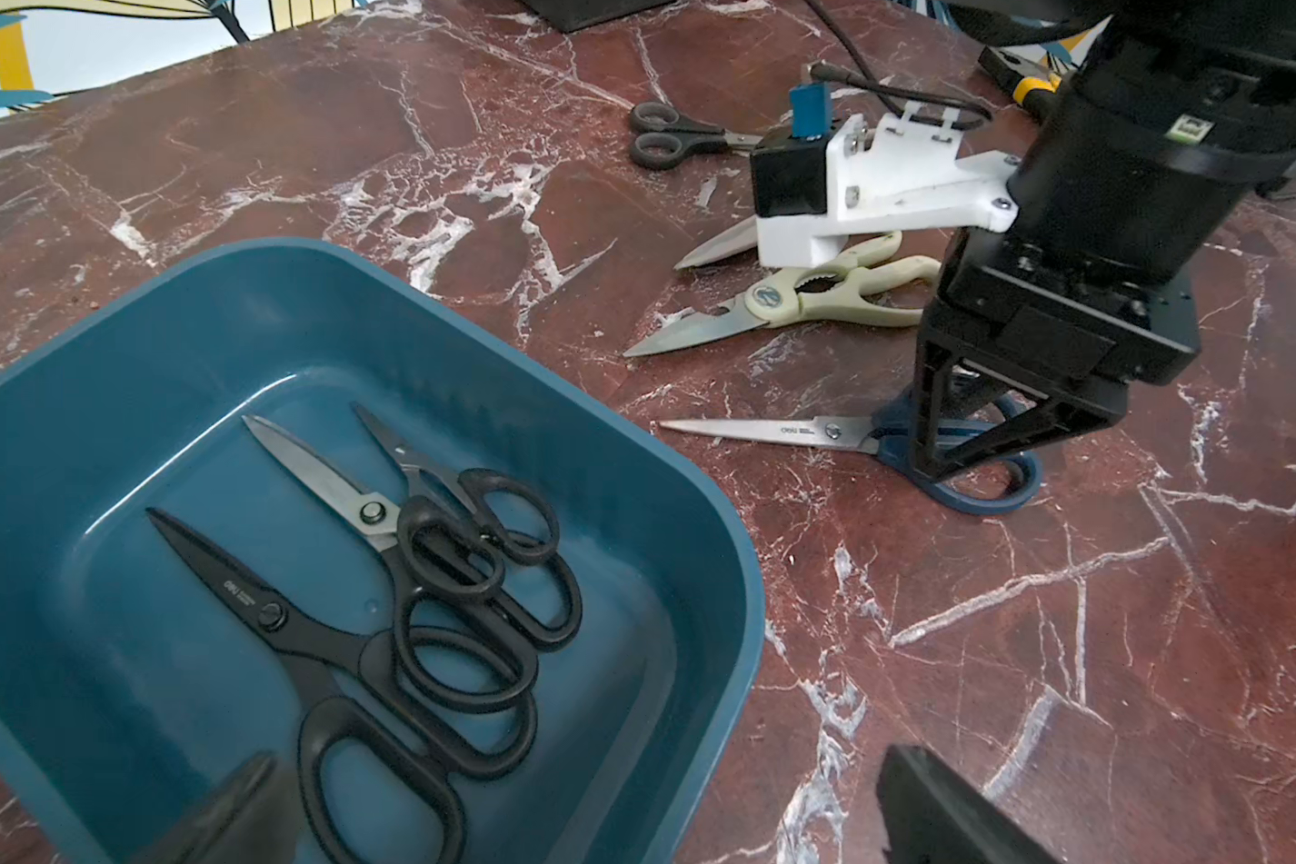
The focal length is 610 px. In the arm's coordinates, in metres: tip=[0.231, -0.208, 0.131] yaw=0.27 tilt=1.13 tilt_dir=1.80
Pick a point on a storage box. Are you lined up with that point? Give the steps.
Storage box: at (186, 376)
Going straight down, the gripper lands at: (560, 849)
Offset right in the picture ~ -0.157 m
Offset up in the picture ~ 0.150 m
Picture right, in the arm's axes = (cos(yaw), sin(yaw)) = (cos(0.27), sin(0.27)) = (0.964, 0.267)
Picture up, in the arm's axes = (-sin(yaw), cos(yaw)) = (-0.267, 0.964)
Move = offset right * picture right + offset up * picture up = -0.157 * (0.964, 0.267) + 0.150 * (-0.267, 0.964) = (-0.191, 0.103) m
New position = tip + move = (0.231, -0.208) + (-0.191, 0.103) = (0.040, -0.105) m
Length of the move = sqrt((-0.191)**2 + 0.103**2) = 0.217 m
Lined up (within 0.02 m)? 0.217 >= 0.02, so no
